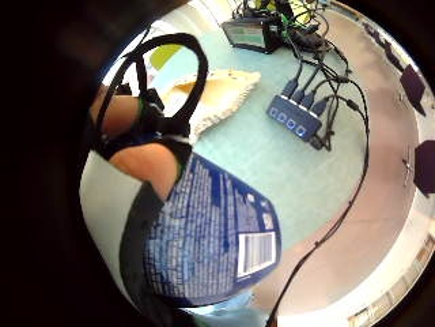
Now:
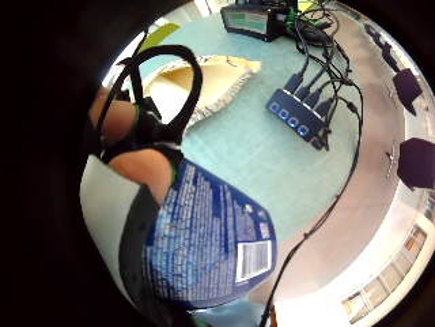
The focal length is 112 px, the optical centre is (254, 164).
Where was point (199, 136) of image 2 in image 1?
[209, 141]
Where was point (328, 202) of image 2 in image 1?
[339, 209]
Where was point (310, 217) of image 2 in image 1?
[317, 224]
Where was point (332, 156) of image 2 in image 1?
[337, 158]
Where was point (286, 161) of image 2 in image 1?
[288, 163]
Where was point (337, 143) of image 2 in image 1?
[342, 145]
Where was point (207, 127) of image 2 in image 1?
[216, 132]
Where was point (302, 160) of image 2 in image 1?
[305, 162]
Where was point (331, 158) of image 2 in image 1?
[336, 161]
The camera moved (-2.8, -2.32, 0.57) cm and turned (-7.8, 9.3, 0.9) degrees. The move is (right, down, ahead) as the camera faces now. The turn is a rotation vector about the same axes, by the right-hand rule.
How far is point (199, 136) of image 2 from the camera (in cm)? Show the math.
In image 1: (209, 141)
Lens distortion: too large to triangulate
Depth ≈ 18.4 cm
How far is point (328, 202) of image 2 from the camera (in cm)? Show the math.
In image 1: (339, 209)
Lens distortion: too large to triangulate
Depth ≈ 20.6 cm
